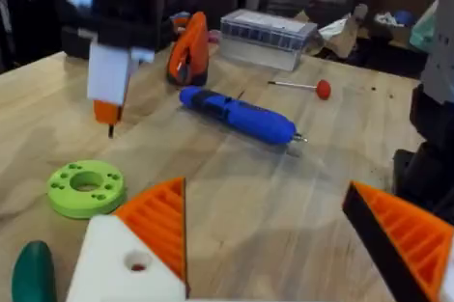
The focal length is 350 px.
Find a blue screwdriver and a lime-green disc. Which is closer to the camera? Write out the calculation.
Blue screwdriver: pixel (250, 119), depth ~ 53.7 cm
Lime-green disc: pixel (85, 183), depth ~ 43.2 cm
Compare the depths: 43.2 < 53.7
Closer: lime-green disc
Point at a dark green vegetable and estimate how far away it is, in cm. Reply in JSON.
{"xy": [34, 292], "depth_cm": 28.3}
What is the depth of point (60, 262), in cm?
34.2
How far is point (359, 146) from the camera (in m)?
0.563
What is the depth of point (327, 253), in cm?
37.8
